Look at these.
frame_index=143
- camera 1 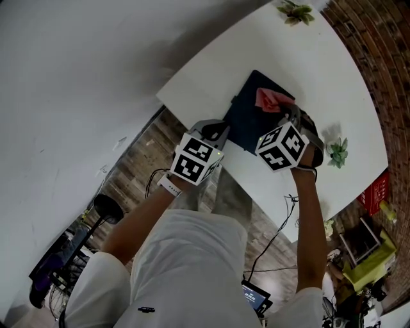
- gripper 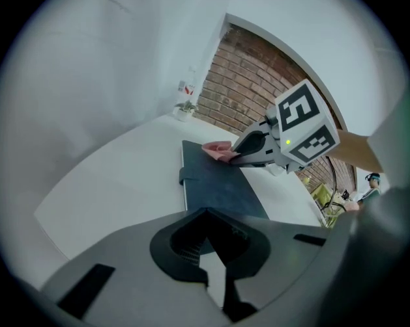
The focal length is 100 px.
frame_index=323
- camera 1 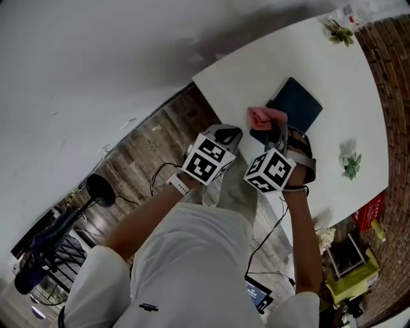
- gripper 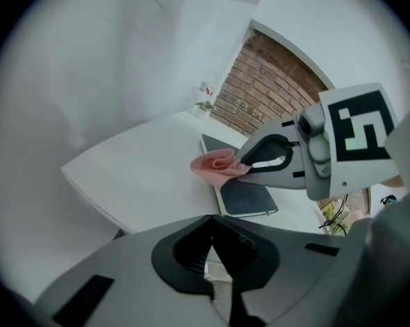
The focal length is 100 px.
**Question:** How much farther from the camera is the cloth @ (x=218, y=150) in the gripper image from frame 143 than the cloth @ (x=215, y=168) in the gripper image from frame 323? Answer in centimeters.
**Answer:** 6.7

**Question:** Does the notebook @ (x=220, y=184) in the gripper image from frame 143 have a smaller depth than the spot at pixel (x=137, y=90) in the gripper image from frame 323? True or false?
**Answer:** True

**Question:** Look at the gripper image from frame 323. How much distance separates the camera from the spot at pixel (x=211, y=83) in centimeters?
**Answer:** 39.0

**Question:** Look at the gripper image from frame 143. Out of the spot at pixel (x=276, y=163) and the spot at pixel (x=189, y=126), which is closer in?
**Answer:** spot at pixel (x=276, y=163)

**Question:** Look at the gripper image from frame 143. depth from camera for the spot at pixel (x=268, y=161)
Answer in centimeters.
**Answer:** 14.3

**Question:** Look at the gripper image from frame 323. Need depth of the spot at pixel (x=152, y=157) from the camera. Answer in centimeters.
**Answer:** 16.3

